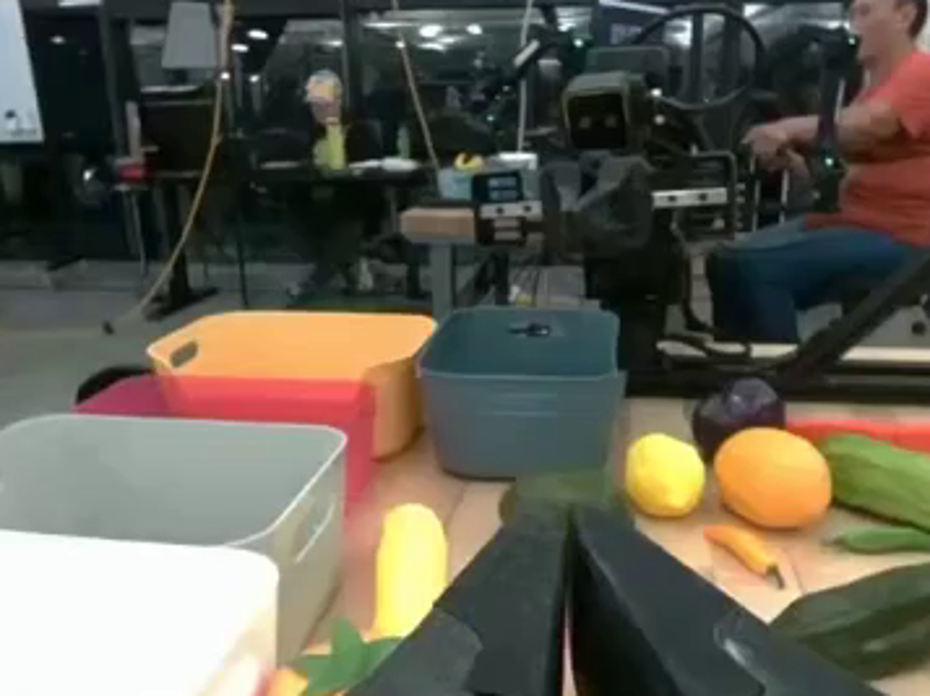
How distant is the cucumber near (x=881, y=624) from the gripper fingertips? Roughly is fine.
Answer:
Distance is 13 inches.
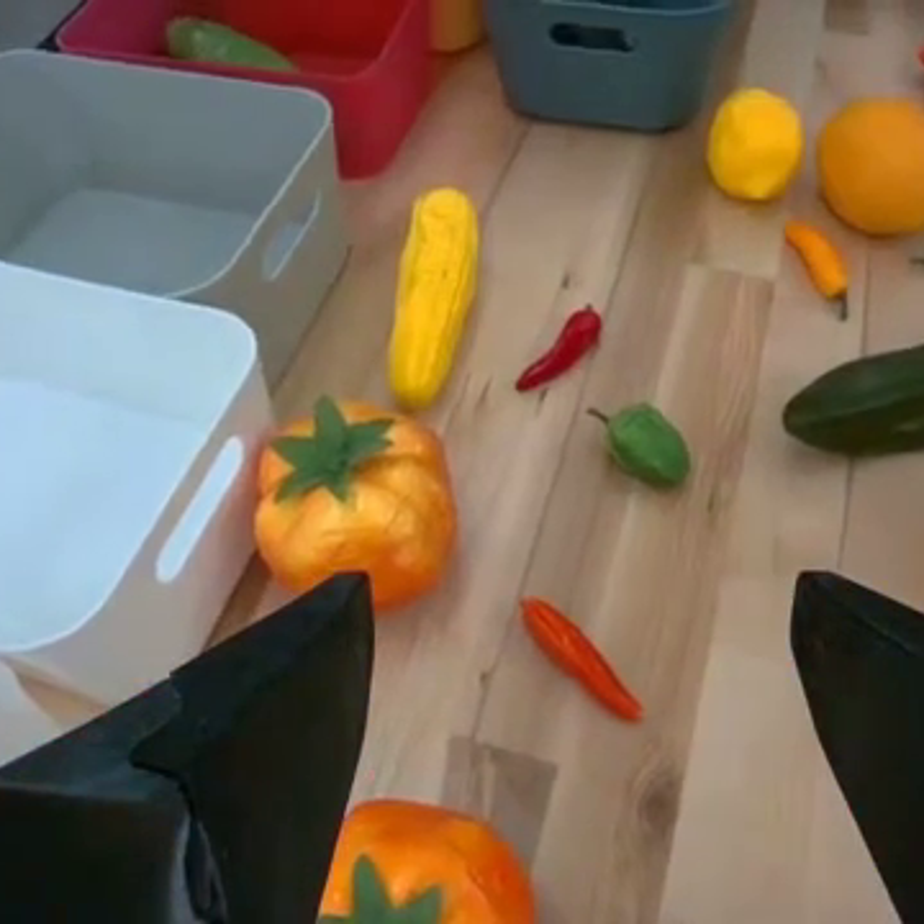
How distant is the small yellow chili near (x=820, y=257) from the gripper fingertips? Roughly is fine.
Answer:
Distance is 14 inches.
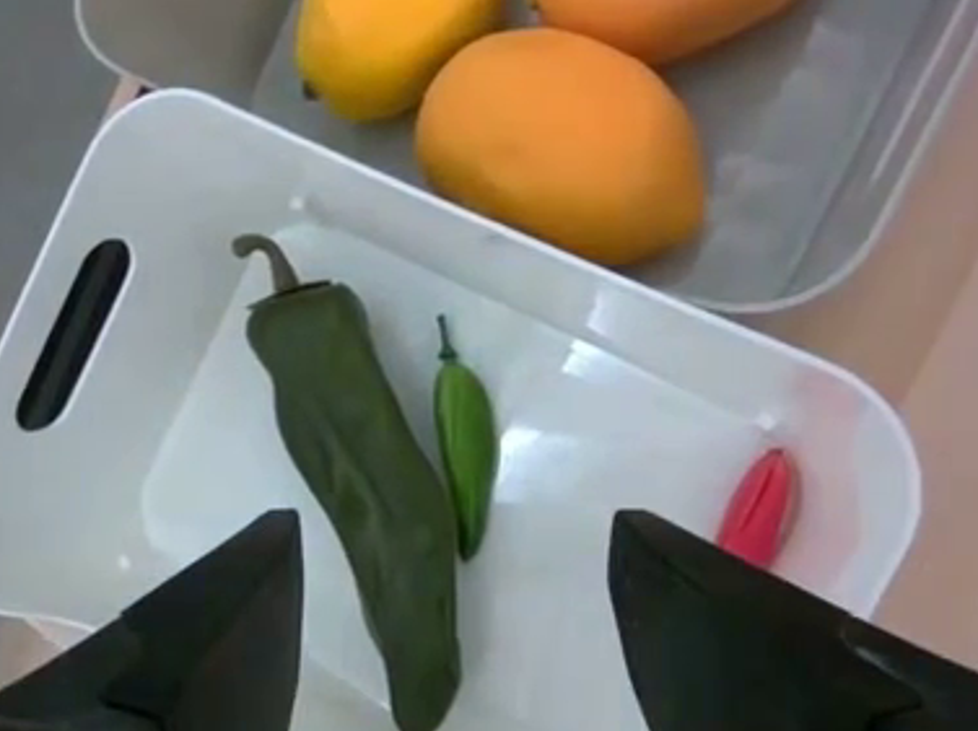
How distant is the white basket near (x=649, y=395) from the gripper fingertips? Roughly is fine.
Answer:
Distance is 6 inches.
